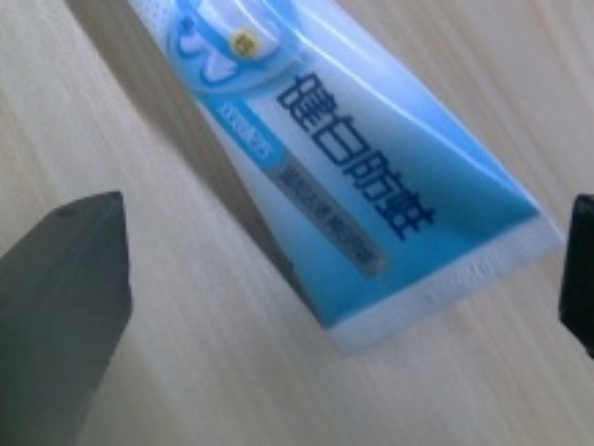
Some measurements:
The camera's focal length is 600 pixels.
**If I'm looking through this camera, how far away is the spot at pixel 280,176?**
around 12.7cm

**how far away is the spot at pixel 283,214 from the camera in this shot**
around 13.1cm

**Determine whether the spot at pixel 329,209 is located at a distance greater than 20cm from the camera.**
nope

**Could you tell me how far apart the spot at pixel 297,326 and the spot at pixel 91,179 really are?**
around 6.0cm

